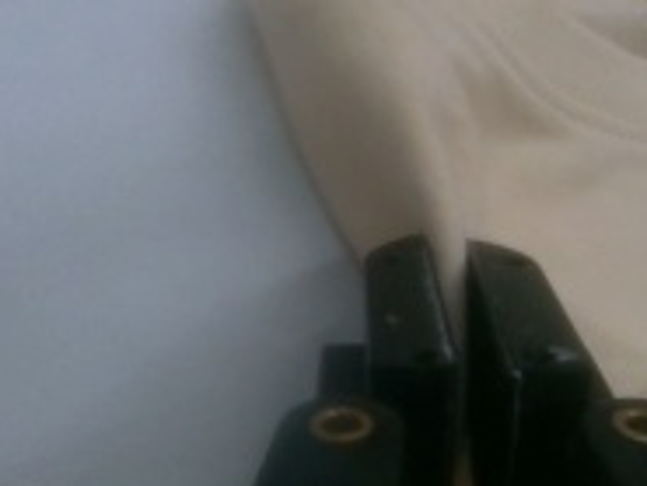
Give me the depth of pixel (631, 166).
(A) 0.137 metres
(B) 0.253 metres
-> A
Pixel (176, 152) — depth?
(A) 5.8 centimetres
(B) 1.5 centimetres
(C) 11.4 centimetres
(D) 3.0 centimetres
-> C
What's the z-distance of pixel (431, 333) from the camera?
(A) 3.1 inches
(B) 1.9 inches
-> A
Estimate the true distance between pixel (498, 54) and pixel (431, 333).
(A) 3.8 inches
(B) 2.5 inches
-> B
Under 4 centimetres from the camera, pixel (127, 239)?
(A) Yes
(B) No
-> B
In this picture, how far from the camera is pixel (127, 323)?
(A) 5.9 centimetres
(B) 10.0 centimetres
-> B
